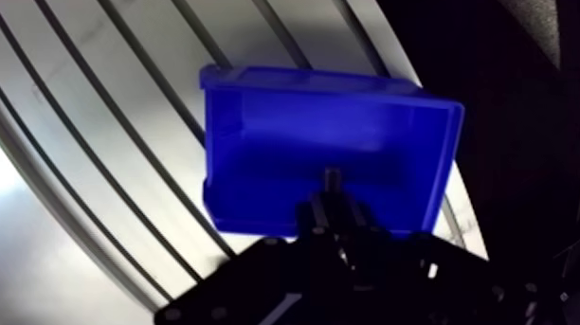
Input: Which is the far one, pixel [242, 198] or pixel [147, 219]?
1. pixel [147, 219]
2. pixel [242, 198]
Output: 1
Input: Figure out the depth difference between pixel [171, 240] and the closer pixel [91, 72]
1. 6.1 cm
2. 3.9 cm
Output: 1
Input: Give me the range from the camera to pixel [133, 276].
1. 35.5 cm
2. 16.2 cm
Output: 1
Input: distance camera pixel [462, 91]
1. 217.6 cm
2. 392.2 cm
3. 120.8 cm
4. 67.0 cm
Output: 3
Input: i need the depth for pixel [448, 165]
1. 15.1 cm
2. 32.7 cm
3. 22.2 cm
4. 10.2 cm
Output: 3
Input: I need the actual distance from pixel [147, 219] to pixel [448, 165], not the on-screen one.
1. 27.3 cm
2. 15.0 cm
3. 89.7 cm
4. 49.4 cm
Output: 1
